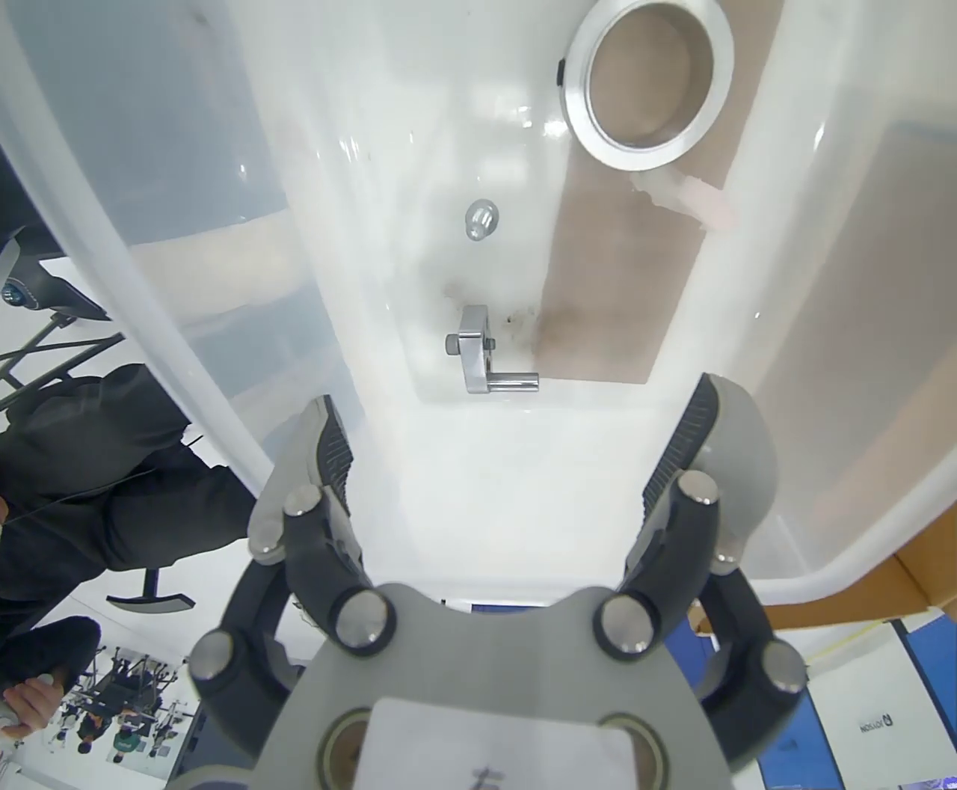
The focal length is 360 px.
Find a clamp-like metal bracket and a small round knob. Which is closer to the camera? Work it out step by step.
Clamp-like metal bracket: pixel (478, 359), depth ≈ 16.1 cm
Small round knob: pixel (481, 219), depth ≈ 14.0 cm
Depths: 14.0 < 16.1
Answer: small round knob
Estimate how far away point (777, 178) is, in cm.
13.0
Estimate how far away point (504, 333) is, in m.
0.17
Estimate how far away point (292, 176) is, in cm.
12.8
